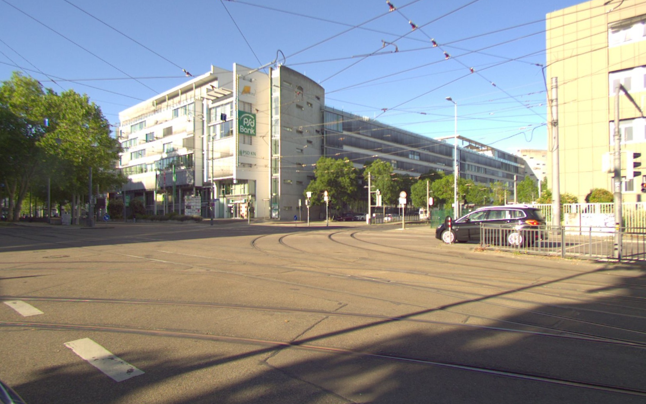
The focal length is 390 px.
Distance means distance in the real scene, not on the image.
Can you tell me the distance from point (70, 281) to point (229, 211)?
6100cm

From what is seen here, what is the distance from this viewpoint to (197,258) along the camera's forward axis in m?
14.1

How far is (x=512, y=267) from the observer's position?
1091 cm

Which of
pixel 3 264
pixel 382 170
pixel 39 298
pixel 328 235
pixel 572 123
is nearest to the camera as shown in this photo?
pixel 39 298

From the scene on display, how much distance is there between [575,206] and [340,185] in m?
41.0

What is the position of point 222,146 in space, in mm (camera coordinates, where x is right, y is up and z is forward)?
(-16992, 9210, 66070)

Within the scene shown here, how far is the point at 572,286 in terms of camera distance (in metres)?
7.98

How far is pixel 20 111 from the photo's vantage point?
57.0 m

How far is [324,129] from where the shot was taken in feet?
243

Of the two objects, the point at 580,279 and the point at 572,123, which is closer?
the point at 580,279

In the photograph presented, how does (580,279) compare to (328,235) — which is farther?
(328,235)

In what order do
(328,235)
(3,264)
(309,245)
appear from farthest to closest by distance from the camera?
(328,235), (309,245), (3,264)

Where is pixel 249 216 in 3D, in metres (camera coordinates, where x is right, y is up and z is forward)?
(-13.79, -2.64, 72.57)

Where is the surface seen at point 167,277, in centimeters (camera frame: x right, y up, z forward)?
(-398, -187, 994)

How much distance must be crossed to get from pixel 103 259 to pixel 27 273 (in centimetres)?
346

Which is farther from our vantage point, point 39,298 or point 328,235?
point 328,235

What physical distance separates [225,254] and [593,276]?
1197 centimetres

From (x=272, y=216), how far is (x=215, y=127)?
18772 mm

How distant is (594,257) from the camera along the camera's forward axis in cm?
1222

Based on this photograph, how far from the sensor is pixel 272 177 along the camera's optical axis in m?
65.2

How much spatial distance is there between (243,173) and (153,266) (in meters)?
53.2

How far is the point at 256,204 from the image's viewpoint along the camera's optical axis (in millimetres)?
66171

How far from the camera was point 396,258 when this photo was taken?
43.9ft
